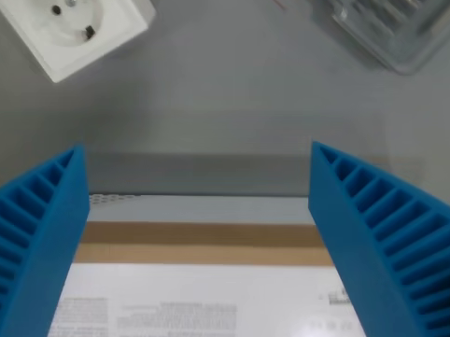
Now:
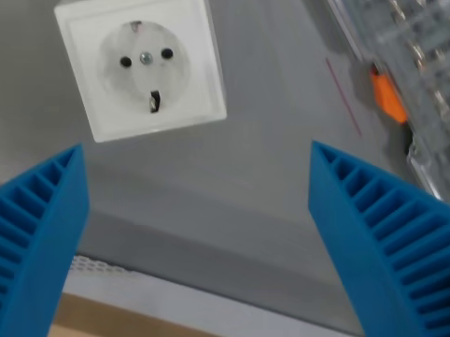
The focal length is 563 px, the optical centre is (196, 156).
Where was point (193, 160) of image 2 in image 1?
[154, 81]
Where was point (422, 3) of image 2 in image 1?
out of view
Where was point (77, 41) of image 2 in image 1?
[7, 3]
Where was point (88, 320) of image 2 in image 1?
[105, 235]
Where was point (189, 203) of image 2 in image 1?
[166, 120]
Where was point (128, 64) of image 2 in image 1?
[59, 11]
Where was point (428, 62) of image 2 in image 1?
out of view
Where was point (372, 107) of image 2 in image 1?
out of view
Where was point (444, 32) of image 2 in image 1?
out of view
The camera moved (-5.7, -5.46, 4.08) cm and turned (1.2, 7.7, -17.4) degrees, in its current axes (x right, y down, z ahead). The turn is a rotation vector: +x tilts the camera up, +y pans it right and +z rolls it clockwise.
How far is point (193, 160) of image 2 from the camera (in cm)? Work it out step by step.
Match in image 1: (154, 81)
Lens distortion: small
With the camera's turn undone = (154, 81) rotated by (-1.2, -7.7, 17.4) degrees = (101, 71)
Disparity in x = 101 - 193 = -92 px
Pixels from centre = 101 - 196 = -95 px
Depth = (focal length * move right - pixels from centre * move ahead) / disparity = (563 * (-5.7) - (-95) * 4.08) / (-92) = (-3209.1 - (-387.6)) / (-92) = -2821.5 / (-92) = 30.7 cm
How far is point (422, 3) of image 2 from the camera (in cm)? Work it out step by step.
Match in image 1: out of view, so can't triangulate
Estimated depth ≈ 25.8 cm
